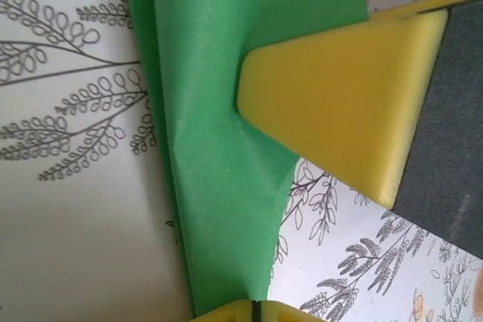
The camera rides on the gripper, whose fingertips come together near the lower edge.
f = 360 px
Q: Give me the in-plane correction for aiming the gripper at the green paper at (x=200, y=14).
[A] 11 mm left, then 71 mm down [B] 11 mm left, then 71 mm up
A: [B]
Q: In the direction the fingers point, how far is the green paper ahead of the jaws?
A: 9 mm
